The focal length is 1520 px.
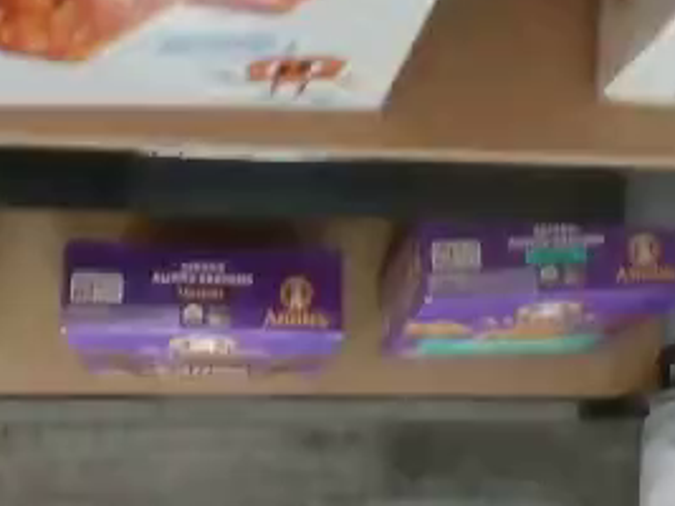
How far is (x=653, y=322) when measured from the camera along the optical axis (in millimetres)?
970

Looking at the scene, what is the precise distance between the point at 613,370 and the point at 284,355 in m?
0.25

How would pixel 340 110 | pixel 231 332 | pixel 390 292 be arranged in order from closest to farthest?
pixel 340 110 → pixel 231 332 → pixel 390 292

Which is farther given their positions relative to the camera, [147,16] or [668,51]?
[668,51]

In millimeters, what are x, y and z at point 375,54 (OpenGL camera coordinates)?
(7, 35, -265)

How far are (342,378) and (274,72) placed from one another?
0.69 metres

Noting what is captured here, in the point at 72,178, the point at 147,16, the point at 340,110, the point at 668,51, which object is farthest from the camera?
the point at 72,178

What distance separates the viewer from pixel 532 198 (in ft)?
1.13

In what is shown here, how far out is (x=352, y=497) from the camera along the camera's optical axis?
1.00m

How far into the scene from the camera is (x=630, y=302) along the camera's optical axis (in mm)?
784

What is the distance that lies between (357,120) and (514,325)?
0.54 m

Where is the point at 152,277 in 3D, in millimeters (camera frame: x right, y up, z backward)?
(-90, -12, -742)

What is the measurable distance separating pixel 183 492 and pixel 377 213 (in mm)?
662

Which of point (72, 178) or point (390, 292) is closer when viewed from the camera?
point (72, 178)

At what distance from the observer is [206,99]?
0.951ft

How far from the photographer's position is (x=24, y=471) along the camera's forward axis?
98.5 cm

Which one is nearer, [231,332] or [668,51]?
[668,51]

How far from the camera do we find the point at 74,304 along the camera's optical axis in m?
0.74

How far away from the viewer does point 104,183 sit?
0.34m

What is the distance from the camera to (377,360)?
3.121ft

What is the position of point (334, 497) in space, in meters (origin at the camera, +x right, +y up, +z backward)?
(-0.002, -0.158, -0.998)

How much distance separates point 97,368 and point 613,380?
0.32m

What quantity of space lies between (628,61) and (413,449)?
2.431ft
